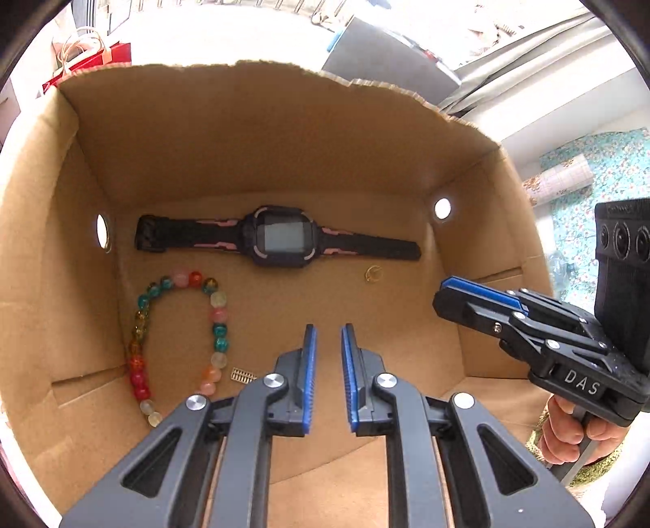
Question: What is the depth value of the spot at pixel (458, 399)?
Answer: 6.2 centimetres.

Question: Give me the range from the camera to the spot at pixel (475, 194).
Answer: 19.5 centimetres.

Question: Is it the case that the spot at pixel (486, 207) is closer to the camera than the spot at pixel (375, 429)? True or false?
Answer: False.

